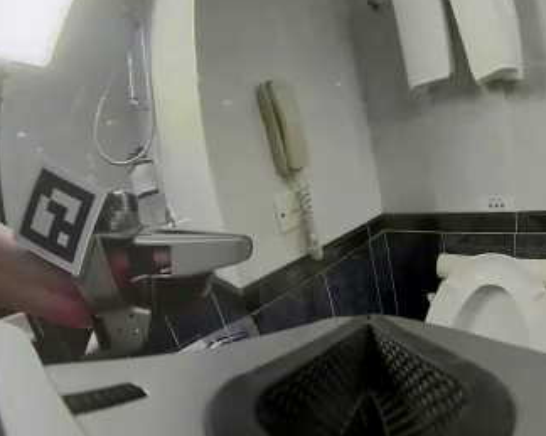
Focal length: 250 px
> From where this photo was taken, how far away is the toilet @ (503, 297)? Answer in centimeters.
40.7 centimeters
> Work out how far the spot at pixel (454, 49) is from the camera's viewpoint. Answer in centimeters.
48.1 centimeters
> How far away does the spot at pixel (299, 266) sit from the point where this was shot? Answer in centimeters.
65.5 centimeters
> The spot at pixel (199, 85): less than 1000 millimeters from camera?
yes
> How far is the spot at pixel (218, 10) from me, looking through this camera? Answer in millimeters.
487 millimeters
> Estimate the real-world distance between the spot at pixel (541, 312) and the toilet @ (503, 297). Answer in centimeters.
9.5 centimeters
